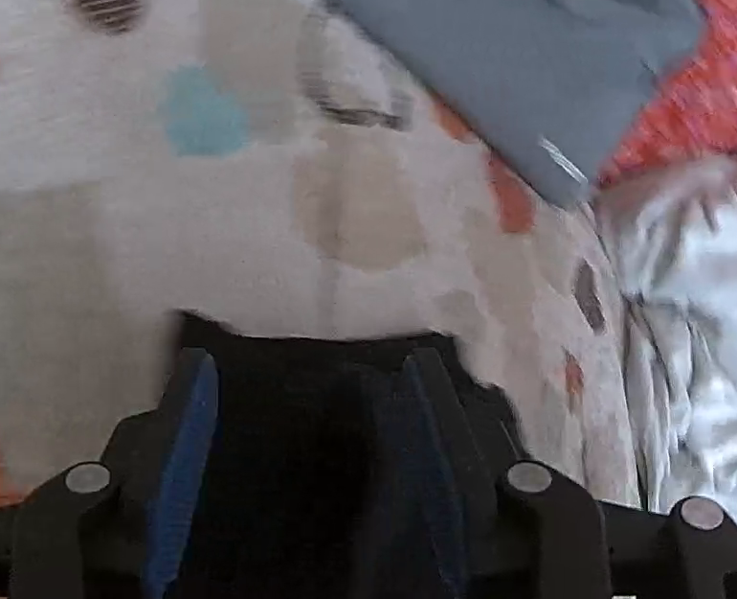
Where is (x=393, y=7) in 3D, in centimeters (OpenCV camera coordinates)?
(2.2, -21.4, 39.9)

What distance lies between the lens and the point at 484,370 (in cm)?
40.0

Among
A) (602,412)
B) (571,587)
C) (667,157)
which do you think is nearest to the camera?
(571,587)

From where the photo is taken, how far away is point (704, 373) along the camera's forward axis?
0.633 metres

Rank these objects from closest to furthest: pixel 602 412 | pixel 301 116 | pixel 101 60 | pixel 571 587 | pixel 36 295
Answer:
pixel 571 587, pixel 36 295, pixel 101 60, pixel 301 116, pixel 602 412

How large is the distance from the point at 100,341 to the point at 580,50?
475mm

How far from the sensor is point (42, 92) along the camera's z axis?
209 millimetres

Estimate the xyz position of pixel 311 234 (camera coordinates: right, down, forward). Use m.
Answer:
(-0.030, -0.034, 0.308)

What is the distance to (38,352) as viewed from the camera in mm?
185

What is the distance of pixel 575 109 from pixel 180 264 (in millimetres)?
433

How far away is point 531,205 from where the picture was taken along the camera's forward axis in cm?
55.4

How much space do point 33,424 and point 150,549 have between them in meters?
0.137

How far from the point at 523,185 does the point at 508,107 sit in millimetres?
85

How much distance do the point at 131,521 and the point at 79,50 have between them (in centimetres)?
23.3

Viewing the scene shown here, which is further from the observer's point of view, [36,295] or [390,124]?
[390,124]

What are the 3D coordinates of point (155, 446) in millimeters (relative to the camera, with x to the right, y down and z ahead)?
(-32, 23, 84)

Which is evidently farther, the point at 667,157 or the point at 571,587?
the point at 667,157

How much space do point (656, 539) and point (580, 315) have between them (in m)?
0.534

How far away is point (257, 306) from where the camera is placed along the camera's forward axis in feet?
0.879

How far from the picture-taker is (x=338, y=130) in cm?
35.2

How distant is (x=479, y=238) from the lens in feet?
1.474

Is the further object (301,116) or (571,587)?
(301,116)

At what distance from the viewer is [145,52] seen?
0.257 m
